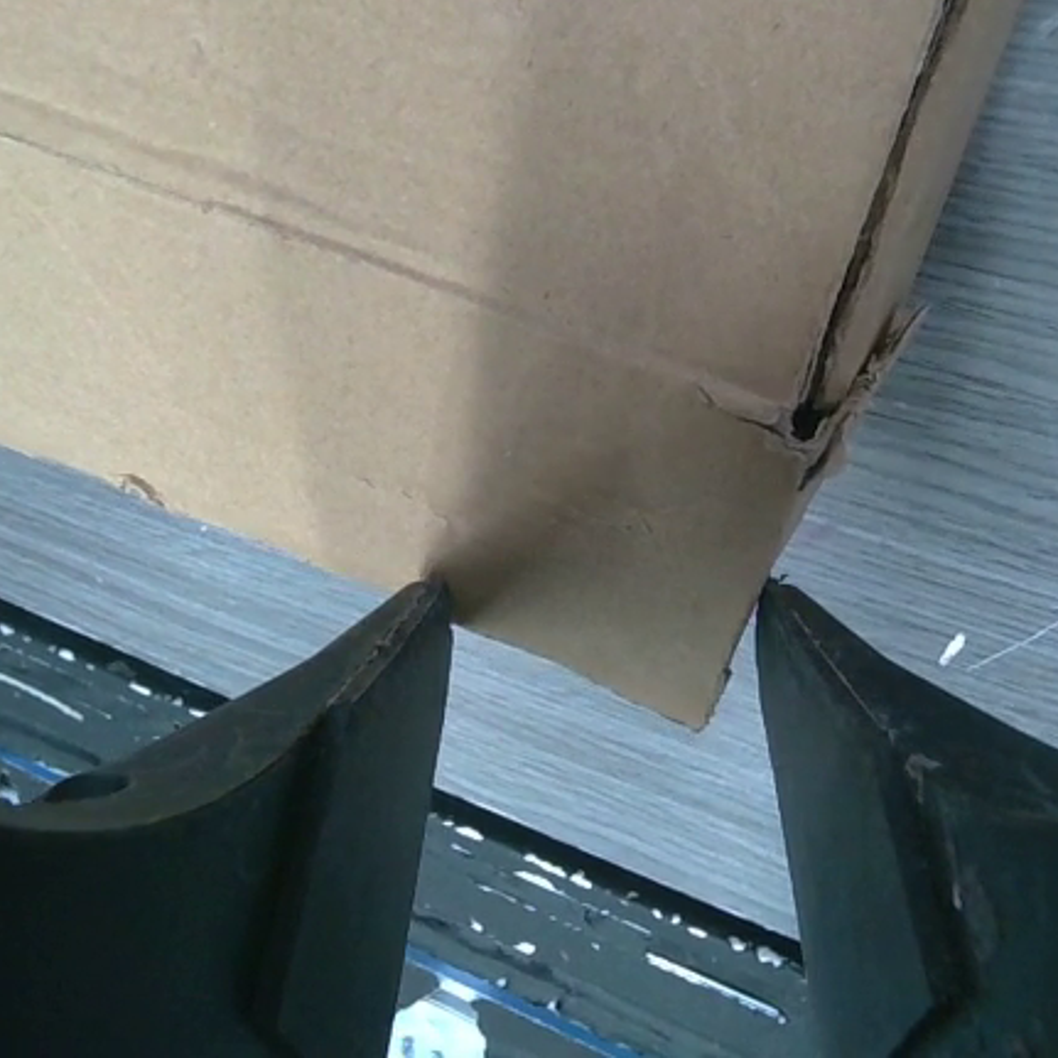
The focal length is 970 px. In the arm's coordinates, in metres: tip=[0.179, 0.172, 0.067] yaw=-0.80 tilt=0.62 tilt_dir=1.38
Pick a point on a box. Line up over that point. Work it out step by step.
Box: pixel (465, 229)
Spot straight below the gripper: (593, 595)
Error right in the image ≈ -0.012 m
Error up in the image ≈ 0.056 m
Image right, in the arm's axes = (cos(yaw), sin(yaw)) = (cos(-0.80), sin(-0.80)) = (0.697, -0.717)
Image up, in the arm's axes = (-sin(yaw), cos(yaw)) = (0.717, 0.697)
Move = error right · image right + error up · image up = -0.012 · (0.697, -0.717) + 0.056 · (0.717, 0.697) = (0.032, 0.048) m
New position = tip + move = (0.179, 0.172) + (0.032, 0.048) = (0.211, 0.220) m
Distance to move = √(0.032² + 0.048²) = 0.058 m
Lined up before the move (within 0.02 m)? 0.058 ≥ 0.02, so no
